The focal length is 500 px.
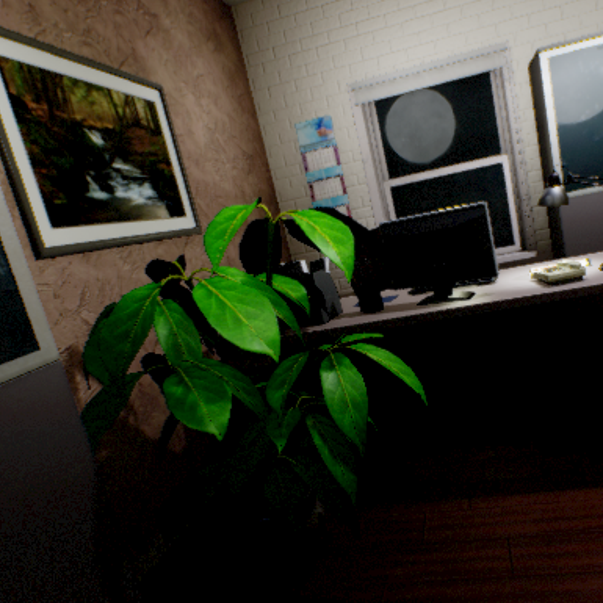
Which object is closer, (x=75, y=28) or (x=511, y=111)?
(x=75, y=28)

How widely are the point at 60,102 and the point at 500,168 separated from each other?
336 cm

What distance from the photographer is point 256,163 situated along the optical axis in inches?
175

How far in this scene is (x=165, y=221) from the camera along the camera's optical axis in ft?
9.80

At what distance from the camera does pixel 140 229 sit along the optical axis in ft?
9.05

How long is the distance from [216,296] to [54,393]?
50cm

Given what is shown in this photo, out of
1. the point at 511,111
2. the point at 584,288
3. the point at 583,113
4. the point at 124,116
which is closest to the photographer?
the point at 584,288

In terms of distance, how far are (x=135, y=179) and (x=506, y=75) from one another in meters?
3.03

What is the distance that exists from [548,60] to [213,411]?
3.40 metres

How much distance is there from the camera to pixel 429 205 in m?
4.49

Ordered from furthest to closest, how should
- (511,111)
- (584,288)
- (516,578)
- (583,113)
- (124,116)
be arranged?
(511,111) → (583,113) → (124,116) → (584,288) → (516,578)

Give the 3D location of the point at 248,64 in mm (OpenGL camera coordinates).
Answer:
(-432, 2081, -4610)

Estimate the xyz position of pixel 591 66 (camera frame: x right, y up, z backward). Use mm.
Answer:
(2040, 1647, -3321)

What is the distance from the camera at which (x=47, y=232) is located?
7.20ft

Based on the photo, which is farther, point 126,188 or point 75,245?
point 126,188

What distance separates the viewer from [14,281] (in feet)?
4.41

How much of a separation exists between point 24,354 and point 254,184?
10.6 ft

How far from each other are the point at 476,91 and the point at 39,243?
3.65 m

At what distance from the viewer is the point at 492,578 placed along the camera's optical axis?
1696mm

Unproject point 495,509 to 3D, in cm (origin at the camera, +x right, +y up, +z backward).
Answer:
(85, -91, -206)

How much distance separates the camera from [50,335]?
4.61 feet

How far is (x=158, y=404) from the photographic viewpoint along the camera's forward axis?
8.68 feet

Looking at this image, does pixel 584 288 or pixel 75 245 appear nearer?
pixel 584 288
